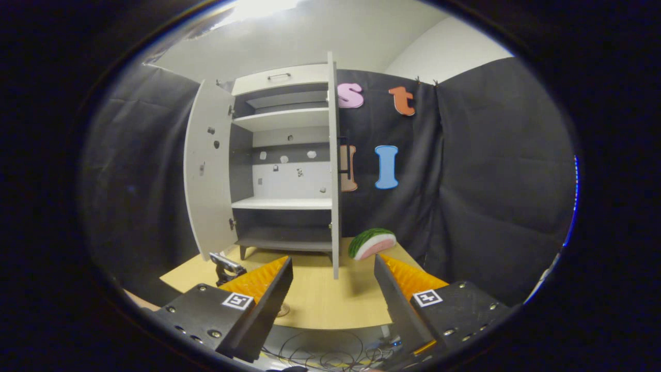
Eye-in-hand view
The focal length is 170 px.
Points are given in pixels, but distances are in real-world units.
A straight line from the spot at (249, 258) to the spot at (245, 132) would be 0.77 metres long.
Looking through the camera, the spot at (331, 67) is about 0.36 metres away.
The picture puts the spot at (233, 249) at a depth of 0.83 metres.
